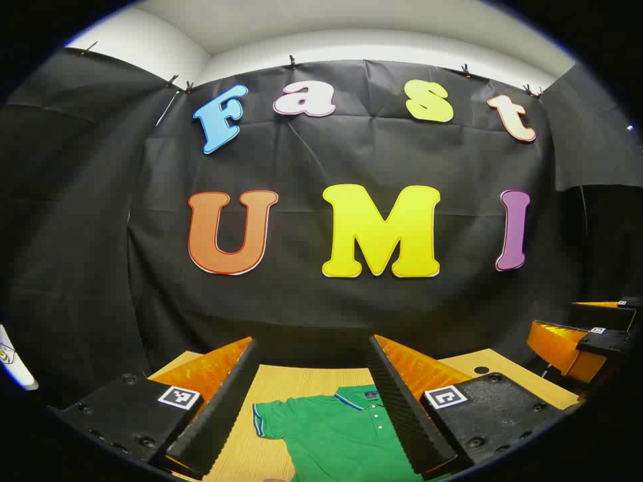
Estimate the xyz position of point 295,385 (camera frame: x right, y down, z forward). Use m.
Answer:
(-0.063, 0.416, 0.424)

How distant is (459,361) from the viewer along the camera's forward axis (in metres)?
0.468

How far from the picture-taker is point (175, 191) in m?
0.570

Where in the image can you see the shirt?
[336, 435]

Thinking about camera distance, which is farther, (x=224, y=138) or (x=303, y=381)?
(x=224, y=138)

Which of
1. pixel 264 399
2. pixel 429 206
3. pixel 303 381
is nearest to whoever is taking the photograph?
pixel 264 399

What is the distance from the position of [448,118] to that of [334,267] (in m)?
0.758

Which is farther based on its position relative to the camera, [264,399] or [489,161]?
[489,161]

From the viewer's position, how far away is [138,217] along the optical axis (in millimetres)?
557

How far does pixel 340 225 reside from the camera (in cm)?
56.6

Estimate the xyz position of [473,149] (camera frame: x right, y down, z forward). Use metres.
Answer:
(0.560, -0.384, 0.576)

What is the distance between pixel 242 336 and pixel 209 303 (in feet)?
0.489

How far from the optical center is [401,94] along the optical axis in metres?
0.583

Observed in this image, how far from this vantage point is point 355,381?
445mm

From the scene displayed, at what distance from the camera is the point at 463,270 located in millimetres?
553

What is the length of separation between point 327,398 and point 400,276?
1.338 feet

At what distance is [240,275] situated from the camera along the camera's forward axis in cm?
55.9

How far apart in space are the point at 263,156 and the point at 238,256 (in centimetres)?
34.0
